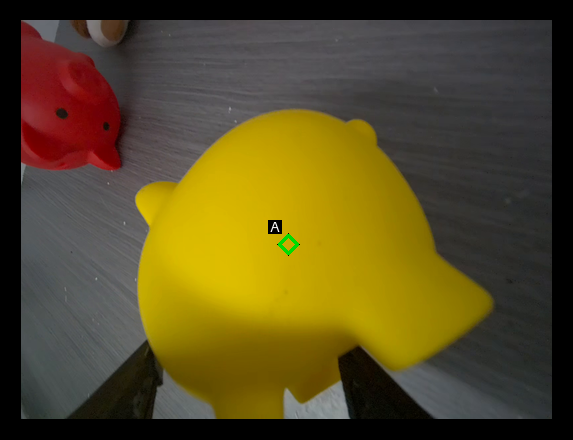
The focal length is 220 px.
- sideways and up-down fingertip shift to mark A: right 0.8 centimetres, then up 5.4 centimetres
